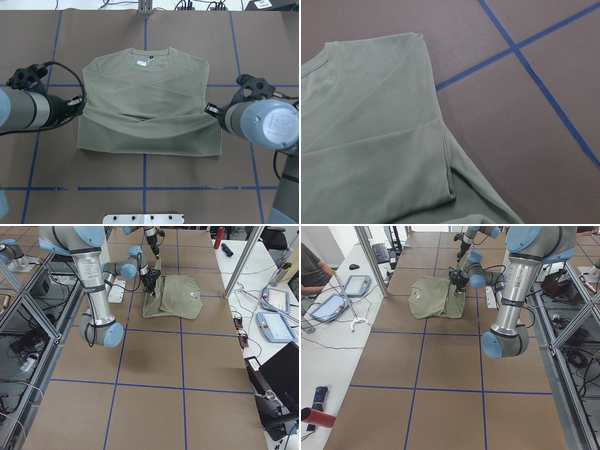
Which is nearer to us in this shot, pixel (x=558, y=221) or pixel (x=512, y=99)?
pixel (x=558, y=221)

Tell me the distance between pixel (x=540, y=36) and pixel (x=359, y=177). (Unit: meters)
0.362 m

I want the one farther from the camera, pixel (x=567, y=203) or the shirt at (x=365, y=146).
the shirt at (x=365, y=146)

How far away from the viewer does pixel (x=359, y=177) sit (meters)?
0.355 m

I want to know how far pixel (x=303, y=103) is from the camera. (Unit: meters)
0.424 m

